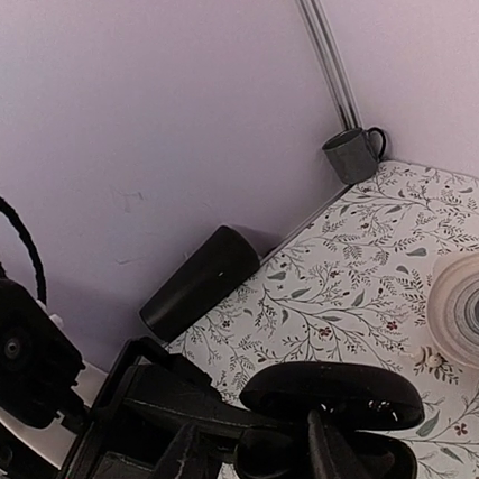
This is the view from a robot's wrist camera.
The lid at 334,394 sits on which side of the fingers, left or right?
Right
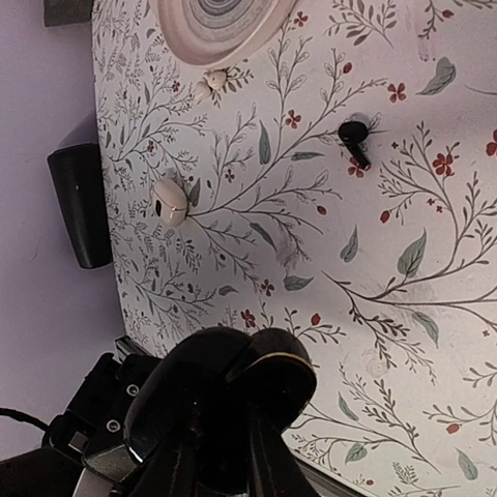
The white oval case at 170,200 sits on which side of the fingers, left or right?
Left
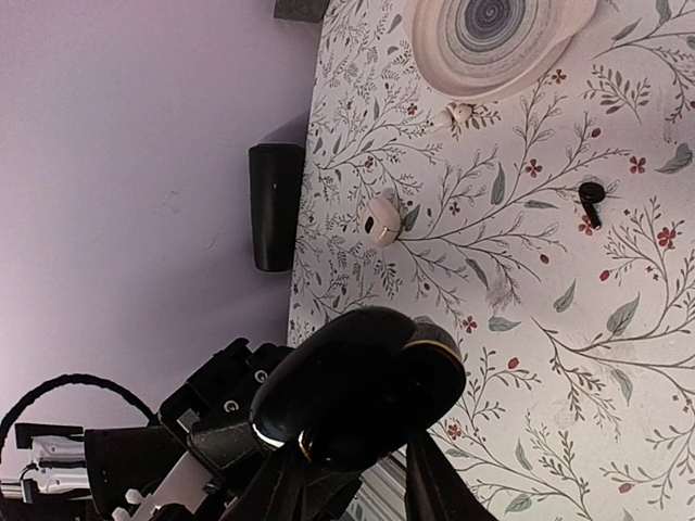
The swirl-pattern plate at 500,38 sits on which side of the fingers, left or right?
Right
